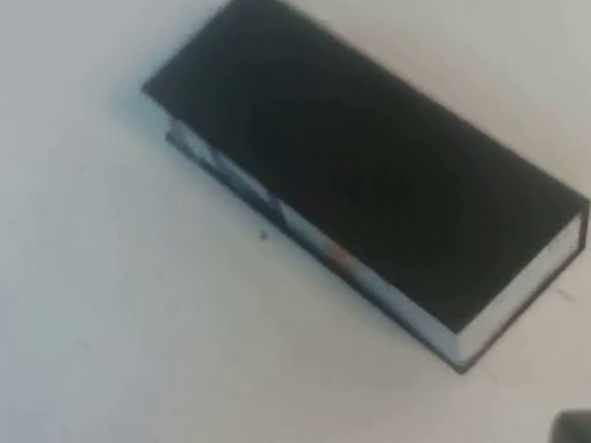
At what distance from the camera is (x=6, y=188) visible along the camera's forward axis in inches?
18.91

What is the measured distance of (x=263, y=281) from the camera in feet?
1.449

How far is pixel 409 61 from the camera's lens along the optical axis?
1.548 ft

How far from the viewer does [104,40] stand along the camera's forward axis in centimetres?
51.1

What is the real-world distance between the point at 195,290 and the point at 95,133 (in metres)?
0.092

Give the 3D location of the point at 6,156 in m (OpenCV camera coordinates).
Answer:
(-0.131, -0.030, 0.489)

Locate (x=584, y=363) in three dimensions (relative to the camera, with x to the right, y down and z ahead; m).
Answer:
(0.106, 0.053, 0.405)

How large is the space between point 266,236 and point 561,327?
12.0cm

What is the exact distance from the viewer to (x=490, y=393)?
1.328 feet

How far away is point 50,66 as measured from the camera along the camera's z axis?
20.06 inches

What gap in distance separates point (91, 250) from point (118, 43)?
0.109 m

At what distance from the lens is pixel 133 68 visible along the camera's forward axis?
1.635 ft

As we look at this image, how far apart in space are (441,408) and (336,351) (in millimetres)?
46

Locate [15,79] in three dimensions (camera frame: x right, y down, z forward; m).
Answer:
(-0.132, -0.067, 0.510)

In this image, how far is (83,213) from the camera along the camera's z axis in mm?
465

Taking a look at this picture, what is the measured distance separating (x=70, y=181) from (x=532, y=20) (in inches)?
8.21

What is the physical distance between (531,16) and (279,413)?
0.655 ft

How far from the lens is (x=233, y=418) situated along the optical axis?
41.7cm
